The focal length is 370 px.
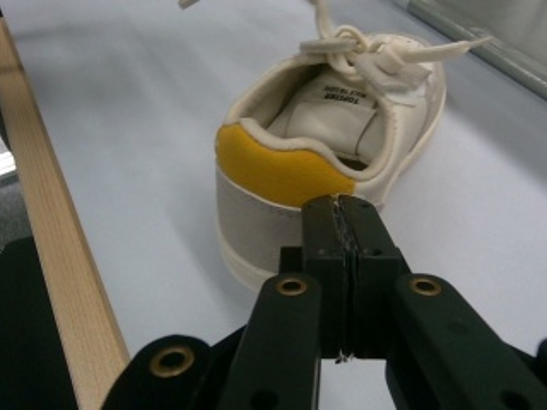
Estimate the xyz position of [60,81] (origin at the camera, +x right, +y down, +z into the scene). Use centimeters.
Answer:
(-13.6, -8.0, 24.9)

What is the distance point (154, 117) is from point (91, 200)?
0.063m

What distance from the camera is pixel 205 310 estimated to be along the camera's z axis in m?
0.152

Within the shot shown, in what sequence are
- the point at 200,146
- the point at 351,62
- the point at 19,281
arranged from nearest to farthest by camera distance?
the point at 351,62
the point at 200,146
the point at 19,281

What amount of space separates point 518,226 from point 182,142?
17.6 centimetres

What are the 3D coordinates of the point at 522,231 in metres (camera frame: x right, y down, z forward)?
(0.115, 0.012, 0.162)

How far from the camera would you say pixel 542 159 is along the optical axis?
0.186 m

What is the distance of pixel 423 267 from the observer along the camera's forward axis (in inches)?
6.09

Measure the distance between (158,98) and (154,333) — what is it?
0.477 ft

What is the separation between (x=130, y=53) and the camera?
0.863 ft

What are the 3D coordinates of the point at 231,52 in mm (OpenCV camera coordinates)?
(-28, -105, 258)

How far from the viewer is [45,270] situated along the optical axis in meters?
0.179

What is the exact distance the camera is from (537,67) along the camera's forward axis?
22.5 cm

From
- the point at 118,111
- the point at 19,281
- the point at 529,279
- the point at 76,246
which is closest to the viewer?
the point at 529,279

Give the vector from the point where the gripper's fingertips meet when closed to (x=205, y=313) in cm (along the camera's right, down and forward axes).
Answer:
(-4.5, 3.7, 4.0)

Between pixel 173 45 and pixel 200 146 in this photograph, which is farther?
pixel 173 45

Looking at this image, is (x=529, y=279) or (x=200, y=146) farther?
(x=200, y=146)

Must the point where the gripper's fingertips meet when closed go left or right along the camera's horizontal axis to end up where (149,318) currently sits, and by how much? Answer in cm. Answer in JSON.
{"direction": "left", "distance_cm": 6.7}

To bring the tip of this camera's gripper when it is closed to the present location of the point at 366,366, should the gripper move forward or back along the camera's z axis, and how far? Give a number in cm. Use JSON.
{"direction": "forward", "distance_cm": 2.3}

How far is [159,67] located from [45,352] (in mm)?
186

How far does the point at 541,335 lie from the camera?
135mm

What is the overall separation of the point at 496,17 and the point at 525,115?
10.8 centimetres

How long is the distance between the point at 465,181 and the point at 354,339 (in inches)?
5.46

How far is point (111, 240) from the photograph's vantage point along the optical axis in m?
0.175

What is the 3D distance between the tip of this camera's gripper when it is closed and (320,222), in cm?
2.6

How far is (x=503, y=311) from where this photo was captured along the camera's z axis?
0.465 feet

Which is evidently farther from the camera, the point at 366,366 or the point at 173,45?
the point at 173,45
